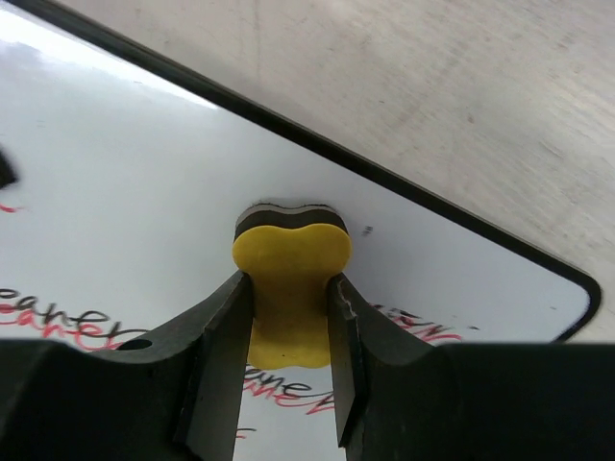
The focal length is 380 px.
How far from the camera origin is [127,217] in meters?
0.142

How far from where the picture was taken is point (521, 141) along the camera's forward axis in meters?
0.170

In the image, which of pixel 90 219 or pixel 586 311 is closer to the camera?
pixel 90 219

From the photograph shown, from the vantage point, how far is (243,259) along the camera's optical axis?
0.411 ft

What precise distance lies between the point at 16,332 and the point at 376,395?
181 mm

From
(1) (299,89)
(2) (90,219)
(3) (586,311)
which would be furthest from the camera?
(1) (299,89)

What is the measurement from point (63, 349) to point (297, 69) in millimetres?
207

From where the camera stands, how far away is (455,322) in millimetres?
176

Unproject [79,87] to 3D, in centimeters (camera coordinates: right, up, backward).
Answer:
(-7.3, 4.7, -11.9)

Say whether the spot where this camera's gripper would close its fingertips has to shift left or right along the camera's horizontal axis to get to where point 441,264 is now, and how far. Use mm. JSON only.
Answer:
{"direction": "right", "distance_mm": 62}

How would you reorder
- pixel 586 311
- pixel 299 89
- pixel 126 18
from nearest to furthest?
pixel 586 311 < pixel 299 89 < pixel 126 18

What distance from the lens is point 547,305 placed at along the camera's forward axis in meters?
0.175

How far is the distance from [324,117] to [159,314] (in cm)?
13.5

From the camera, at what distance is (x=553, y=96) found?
0.161 meters

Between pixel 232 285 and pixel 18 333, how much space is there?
4.68 inches

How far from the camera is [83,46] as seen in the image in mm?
113

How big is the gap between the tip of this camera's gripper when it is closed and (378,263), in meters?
0.037

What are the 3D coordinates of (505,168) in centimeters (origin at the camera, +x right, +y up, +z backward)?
(9.3, 3.2, -17.6)

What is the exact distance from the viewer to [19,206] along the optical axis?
5.48 inches

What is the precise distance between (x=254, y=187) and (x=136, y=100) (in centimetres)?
4.7

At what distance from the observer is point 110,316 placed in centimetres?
16.6

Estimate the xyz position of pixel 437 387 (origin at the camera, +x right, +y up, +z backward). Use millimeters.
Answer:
(15, -17, -42)

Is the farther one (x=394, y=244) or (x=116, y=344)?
(x=116, y=344)

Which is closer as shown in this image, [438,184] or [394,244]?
[394,244]

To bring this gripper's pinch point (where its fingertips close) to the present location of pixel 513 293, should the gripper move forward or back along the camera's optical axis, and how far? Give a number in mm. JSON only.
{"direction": "forward", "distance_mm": 21}

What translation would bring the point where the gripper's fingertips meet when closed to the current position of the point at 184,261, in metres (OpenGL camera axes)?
(-0.043, 0.006, -0.003)

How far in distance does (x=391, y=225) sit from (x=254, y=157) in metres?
0.059
